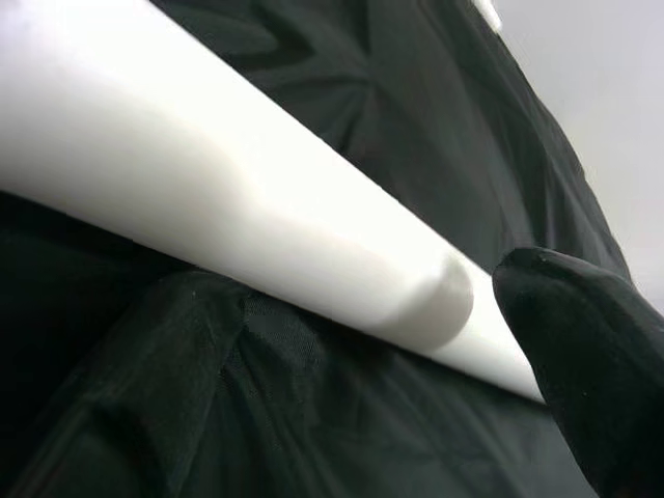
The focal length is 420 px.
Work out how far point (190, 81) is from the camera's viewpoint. 67mm
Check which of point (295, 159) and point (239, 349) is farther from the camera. point (239, 349)
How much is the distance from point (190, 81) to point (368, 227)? 45mm
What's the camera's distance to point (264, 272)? 85mm
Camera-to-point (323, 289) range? 92mm
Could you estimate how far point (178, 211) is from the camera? 70mm
